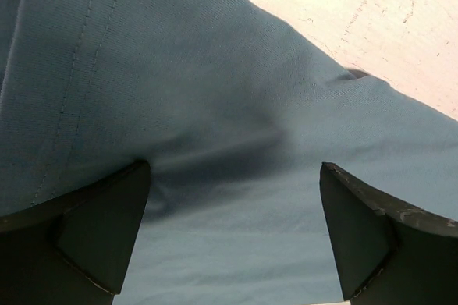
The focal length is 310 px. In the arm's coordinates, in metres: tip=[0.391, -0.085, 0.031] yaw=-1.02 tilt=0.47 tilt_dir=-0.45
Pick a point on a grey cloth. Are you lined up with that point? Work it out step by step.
Grey cloth: at (134, 58)
Going straight down, the gripper lands at: (222, 151)
Error right in the picture ≈ -0.033 m
Error up in the picture ≈ 0.058 m
Picture right, in the arm's axes = (cos(yaw), sin(yaw)) = (cos(-1.02), sin(-1.02)) = (0.523, -0.852)
Picture up, in the arm's axes = (-sin(yaw), cos(yaw)) = (0.852, 0.523)
Move = error right × picture right + error up × picture up = -0.033 × (0.523, -0.852) + 0.058 × (0.852, 0.523) = (0.032, 0.058) m
Goal = tip + move = (0.391, -0.085) + (0.032, 0.058) = (0.423, -0.027) m
Length of the move = √(0.032² + 0.058²) = 0.066 m
Lined up (within 0.02 m)? 0.066 ≥ 0.02, so no
